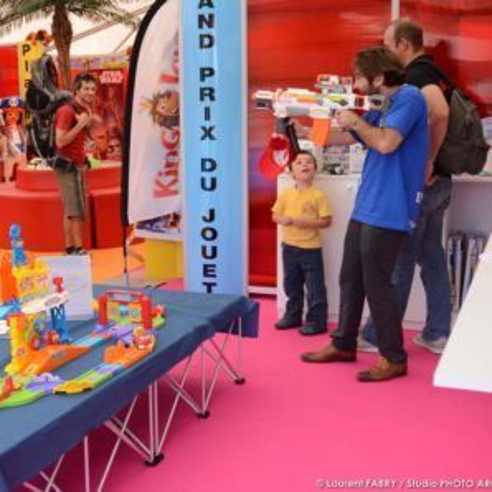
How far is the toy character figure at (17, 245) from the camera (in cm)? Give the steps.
Opposite edges: (15, 223), (19, 266)
Real size ≈ 16.5 cm
Size in pixels = √((19 − 15)² + (266 − 223)²) = 43 px
Focal length ≈ 820 px
Depth = focal length × real size / size in pixels = 820 × 16.5 / 43 = 314.7 cm
